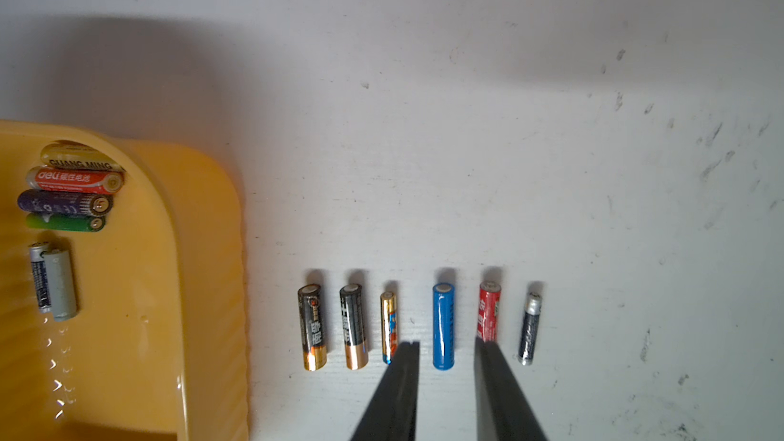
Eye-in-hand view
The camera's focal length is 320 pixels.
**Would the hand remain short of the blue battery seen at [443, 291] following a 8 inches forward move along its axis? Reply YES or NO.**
NO.

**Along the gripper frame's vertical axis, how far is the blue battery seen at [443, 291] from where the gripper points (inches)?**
2 inches down.

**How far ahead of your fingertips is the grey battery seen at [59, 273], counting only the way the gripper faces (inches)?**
About 4 inches.

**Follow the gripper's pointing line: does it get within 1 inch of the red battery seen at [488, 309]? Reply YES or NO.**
NO.

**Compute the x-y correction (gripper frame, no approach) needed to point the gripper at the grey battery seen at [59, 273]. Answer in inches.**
10 inches left, 2 inches down.

